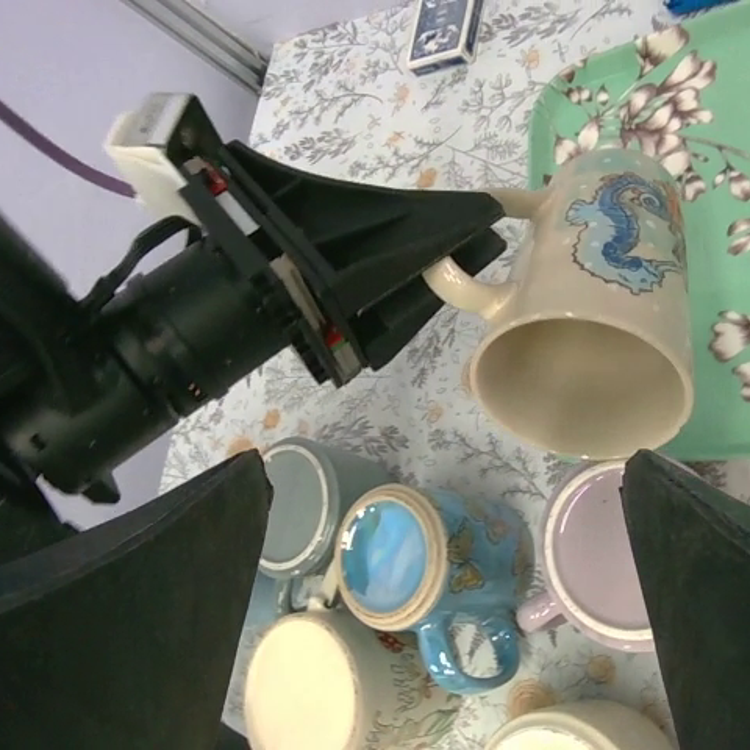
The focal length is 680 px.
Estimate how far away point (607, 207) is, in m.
0.29
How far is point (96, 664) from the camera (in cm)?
7.8
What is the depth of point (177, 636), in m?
0.10
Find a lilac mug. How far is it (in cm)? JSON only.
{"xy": [589, 597], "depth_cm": 35.0}
